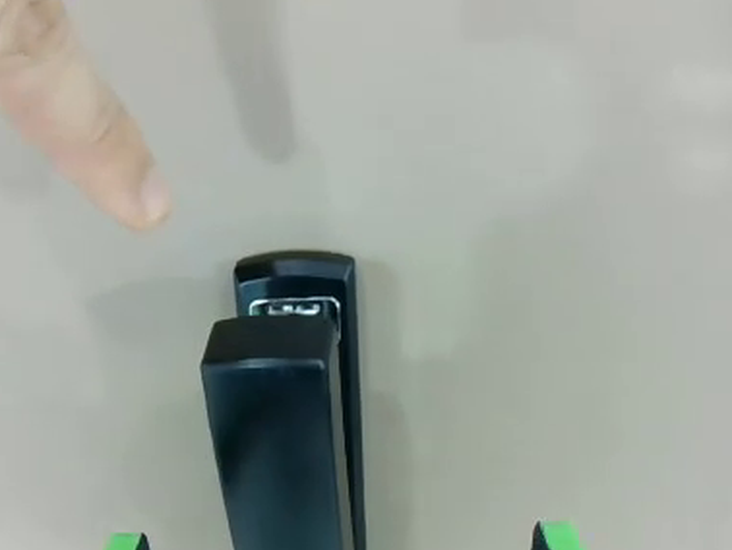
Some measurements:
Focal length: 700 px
<question>Does the gap between the lens and the stapler @ (285, 485) exceed 3 inches? (yes/no)</question>
<answer>Yes.</answer>
<question>How far away from the viewer does the spot at (370, 425) sit? [inches] Answer in a sentence.</question>
<answer>Relative to the camera, the spot at (370, 425) sits at a depth of 8.0 inches.</answer>
<question>What's the distance from my viewpoint to the spot at (630, 250)? [inches] Answer in a sentence.</question>
<answer>The range from the camera to the spot at (630, 250) is 7.4 inches.</answer>
<question>What depth would a depth sensor at the camera report for the spot at (349, 295)? [inches] Answer in a sentence.</question>
<answer>The distance between the camera and the spot at (349, 295) comes out to 7.2 inches.</answer>
<question>Quick one: depth of the spot at (388, 347)? [inches] Answer in a sentence.</question>
<answer>By my estimate, the spot at (388, 347) is 7.8 inches from the camera.</answer>
